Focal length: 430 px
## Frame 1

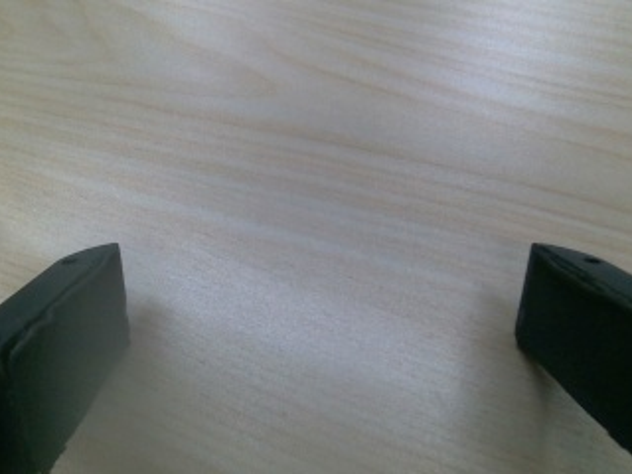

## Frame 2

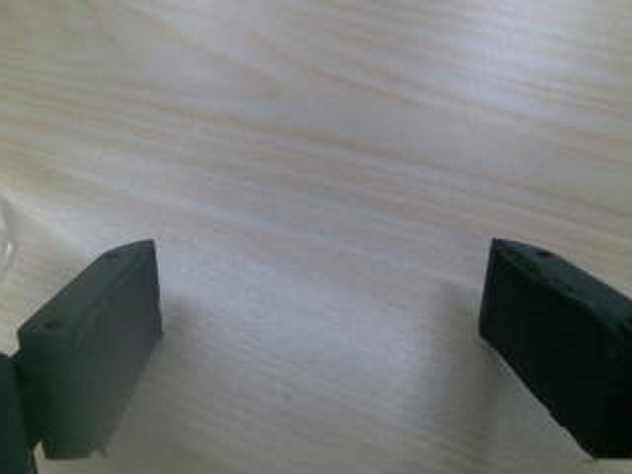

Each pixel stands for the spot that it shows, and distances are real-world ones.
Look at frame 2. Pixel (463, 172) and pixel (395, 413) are 3 in apart.
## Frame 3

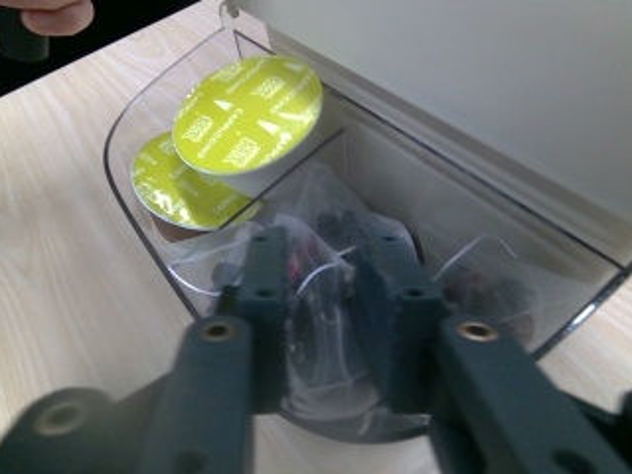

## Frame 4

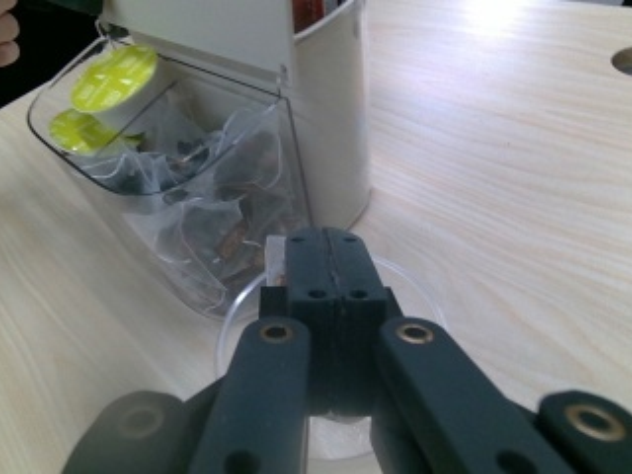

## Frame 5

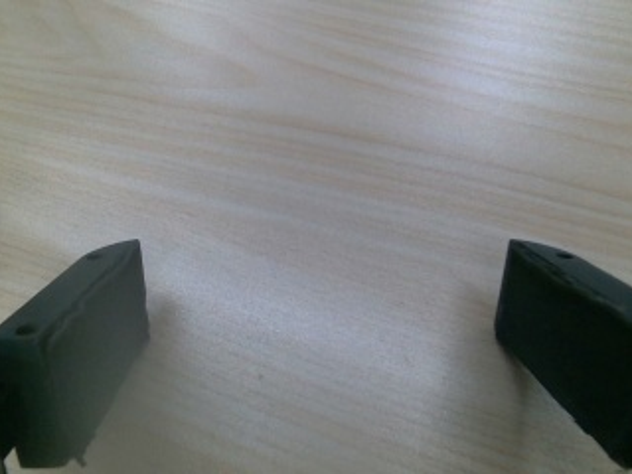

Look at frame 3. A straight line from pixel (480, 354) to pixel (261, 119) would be 4 in long.
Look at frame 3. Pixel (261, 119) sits 5 in from the camera.
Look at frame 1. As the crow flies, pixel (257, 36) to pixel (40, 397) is 5 in.
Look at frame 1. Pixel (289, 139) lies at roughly 5 in from the camera.
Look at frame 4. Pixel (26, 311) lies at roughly 11 in from the camera.
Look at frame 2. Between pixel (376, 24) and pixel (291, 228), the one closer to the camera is pixel (291, 228).
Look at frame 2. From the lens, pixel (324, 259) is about 5 in away.
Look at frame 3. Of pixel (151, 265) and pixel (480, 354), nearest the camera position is pixel (480, 354).
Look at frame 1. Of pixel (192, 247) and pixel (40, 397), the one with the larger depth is pixel (192, 247).
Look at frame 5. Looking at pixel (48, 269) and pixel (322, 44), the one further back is pixel (322, 44).
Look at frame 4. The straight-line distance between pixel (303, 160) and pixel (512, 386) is 6 in.
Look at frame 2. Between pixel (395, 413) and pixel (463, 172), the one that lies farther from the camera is pixel (463, 172).
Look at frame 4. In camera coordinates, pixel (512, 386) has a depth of 8 in.
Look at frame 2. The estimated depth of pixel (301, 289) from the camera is 5 in.
